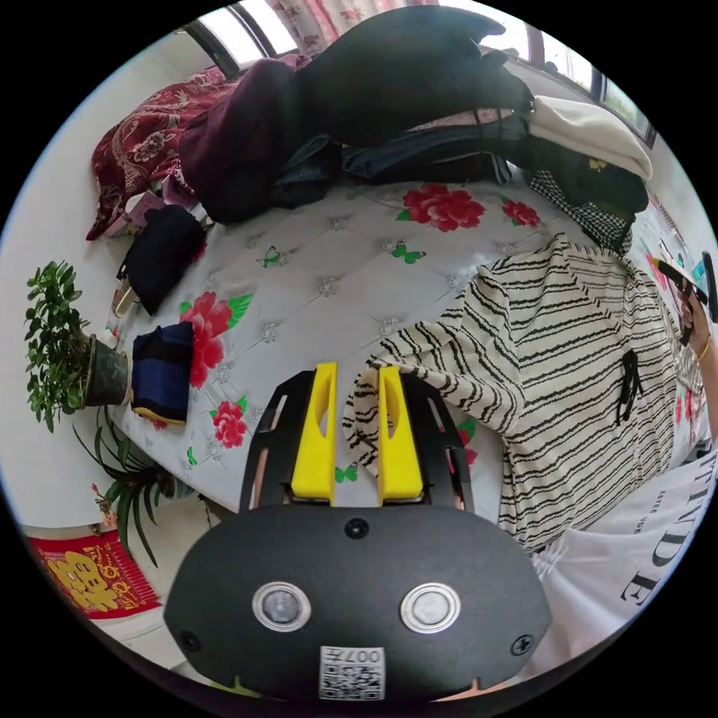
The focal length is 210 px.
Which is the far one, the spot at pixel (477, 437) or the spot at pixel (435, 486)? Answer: spot at pixel (477, 437)
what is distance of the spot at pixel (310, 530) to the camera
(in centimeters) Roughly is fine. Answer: 4
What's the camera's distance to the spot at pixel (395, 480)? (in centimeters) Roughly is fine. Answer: 6
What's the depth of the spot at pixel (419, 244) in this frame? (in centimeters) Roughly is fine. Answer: 29
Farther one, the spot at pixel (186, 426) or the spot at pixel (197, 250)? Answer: spot at pixel (197, 250)
